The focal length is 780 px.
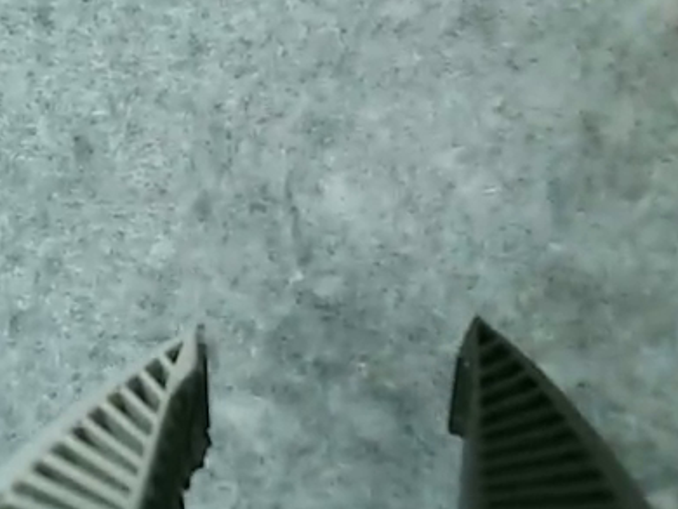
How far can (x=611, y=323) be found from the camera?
155 mm

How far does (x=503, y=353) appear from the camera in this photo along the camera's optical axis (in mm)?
123

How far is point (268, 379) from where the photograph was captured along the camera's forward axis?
0.16 meters

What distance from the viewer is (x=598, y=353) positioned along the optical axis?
0.507ft

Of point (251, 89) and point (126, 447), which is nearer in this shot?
point (126, 447)

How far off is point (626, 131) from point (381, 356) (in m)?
0.07

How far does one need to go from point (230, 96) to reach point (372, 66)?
0.03 m

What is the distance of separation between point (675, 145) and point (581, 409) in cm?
5.6

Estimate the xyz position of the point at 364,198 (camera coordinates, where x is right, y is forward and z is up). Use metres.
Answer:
(0.005, 0.161, 0.011)

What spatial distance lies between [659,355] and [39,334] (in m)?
0.12

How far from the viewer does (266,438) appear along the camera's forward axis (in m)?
0.15

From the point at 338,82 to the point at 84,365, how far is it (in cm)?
7.9

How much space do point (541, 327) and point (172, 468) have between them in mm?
82

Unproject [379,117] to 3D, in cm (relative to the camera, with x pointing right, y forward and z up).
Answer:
(0.8, 16.4, 2.9)

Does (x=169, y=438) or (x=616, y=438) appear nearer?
(x=169, y=438)

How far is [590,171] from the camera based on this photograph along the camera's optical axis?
0.16 metres

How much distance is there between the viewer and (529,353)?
156 mm

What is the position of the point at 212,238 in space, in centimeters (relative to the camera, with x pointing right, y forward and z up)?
(-2.6, 16.1, 0.3)

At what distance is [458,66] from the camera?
0.17 metres

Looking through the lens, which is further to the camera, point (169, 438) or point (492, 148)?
point (492, 148)

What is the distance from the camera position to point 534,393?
113 millimetres
